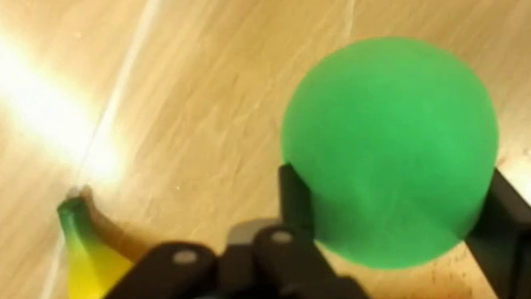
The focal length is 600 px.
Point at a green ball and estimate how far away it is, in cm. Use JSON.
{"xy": [390, 137], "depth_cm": 14.0}
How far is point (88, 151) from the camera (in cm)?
22.6
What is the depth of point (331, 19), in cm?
20.4
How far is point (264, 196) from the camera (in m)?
0.24
